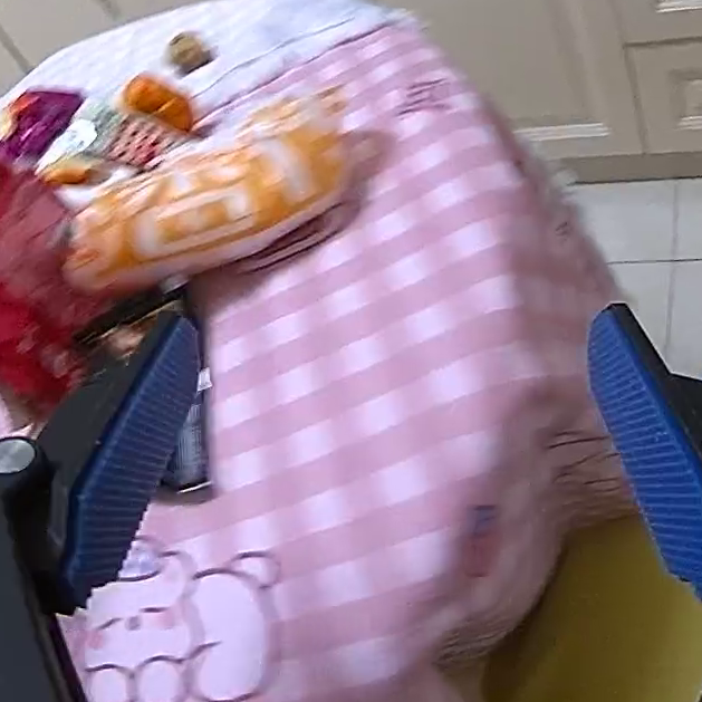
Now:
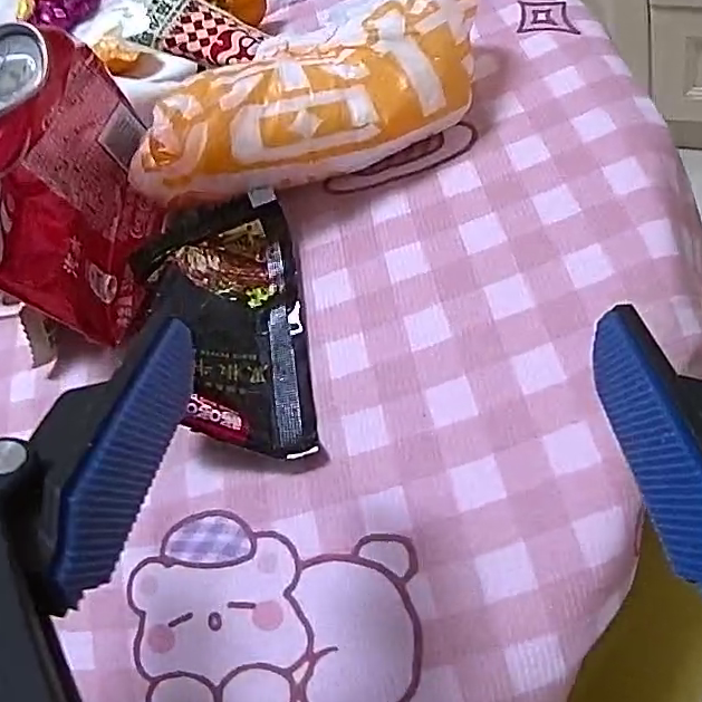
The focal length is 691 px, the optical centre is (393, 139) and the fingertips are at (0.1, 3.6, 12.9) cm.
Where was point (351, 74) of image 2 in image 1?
[230, 175]
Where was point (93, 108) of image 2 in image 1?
[41, 220]
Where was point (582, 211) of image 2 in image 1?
[433, 273]
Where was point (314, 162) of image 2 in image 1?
[206, 252]
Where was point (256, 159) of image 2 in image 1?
[156, 253]
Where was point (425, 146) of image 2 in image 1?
[309, 228]
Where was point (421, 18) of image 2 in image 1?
[288, 119]
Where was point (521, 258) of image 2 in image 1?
[381, 317]
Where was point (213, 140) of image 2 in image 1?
[122, 241]
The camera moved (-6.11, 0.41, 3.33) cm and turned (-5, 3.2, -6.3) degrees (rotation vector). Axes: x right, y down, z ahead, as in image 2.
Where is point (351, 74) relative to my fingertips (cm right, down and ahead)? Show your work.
In image 1: (230, 175)
Lens distortion: small
Without the rotation = (230, 175) rotated by (5, -3.2, 6.3) degrees = (189, 94)
Parallax in x = 189 − 351 = -162 px
Pixels from centre = 189 − 393 = -204 px
Depth = (focal length × move right − pixels from centre × move ahead) / parallax = (691 × (-6.11) − (-204) × 3.33) / (-162) = (-4222.01 − (-679.32)) / (-162) = -3542.69 / (-162) = 21.9 cm
Right of the camera = (x − centre x) × depth / focal length = (351 − 393) × 21.9 / 691 = -1.3 cm
Down from the camera = (y − centre y) × depth / focal length = (74 − 139) × 21.9 / 691 = -2.1 cm
Offset = (right, down, depth) − fingertips = (-1.3, -2.1, 21.9) − (0.1, 3.6, 12.9) = (-1.4, -5.7, 9.0) cm
Between the fingers? no
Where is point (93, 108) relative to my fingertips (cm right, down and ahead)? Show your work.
In image 1: (41, 220)
Lens distortion: too large to triangulate
Estimated depth ≈ 21.0 cm
Right of the camera ≈ -9.8 cm
Down from the camera ≈ -1.0 cm
Offset = (right, down, depth) − fingertips = (-9.8, -1.0, 21.0) − (0.1, 3.6, 12.9) = (-9.9, -4.6, 8.1) cm
Between the fingers? no
